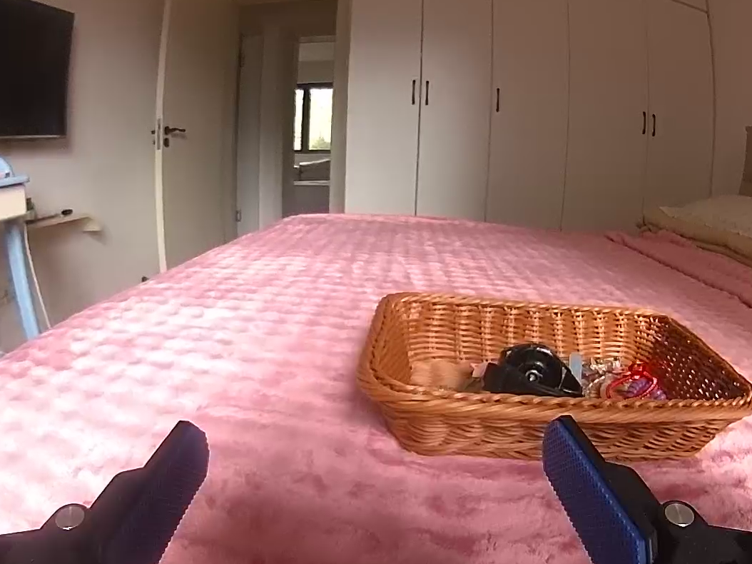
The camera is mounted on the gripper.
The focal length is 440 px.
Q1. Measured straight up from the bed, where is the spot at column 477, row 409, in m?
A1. 0.054 m

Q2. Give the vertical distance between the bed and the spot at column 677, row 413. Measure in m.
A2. 0.053 m

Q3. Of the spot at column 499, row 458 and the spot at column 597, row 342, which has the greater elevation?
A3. the spot at column 597, row 342

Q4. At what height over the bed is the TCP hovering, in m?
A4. 0.102 m

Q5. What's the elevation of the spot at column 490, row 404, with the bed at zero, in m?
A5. 0.055 m

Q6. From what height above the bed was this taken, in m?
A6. 0.176 m

